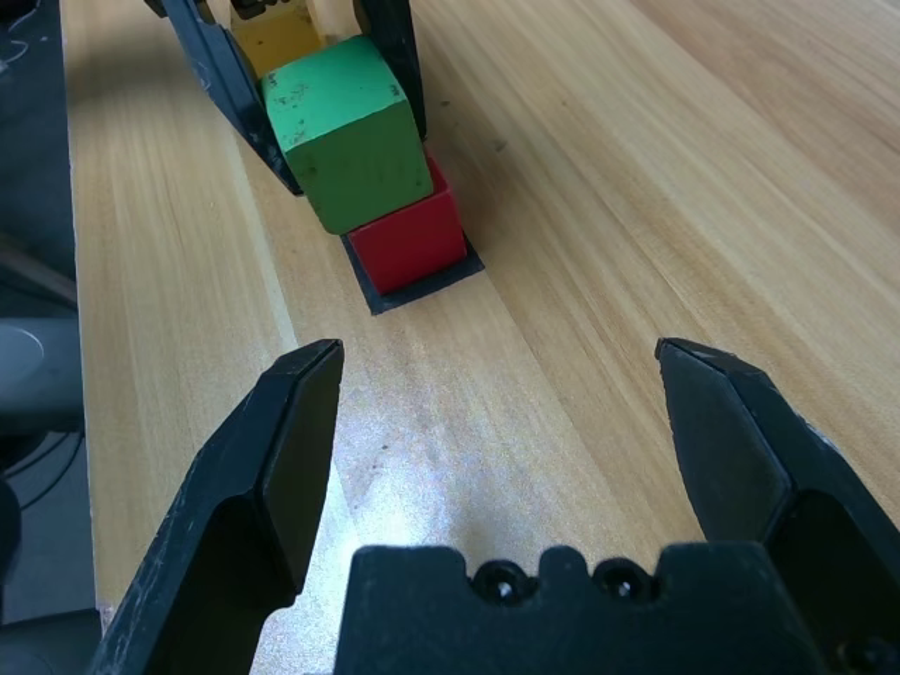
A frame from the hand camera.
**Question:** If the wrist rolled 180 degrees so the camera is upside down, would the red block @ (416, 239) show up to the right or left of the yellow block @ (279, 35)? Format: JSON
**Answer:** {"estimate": "left"}

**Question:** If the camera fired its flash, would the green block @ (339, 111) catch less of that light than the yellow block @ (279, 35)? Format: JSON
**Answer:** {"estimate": "no"}

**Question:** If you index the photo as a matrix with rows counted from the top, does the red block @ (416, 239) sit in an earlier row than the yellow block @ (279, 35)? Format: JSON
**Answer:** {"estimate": "no"}

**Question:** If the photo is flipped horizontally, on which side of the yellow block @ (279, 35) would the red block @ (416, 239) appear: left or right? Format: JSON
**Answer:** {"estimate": "left"}

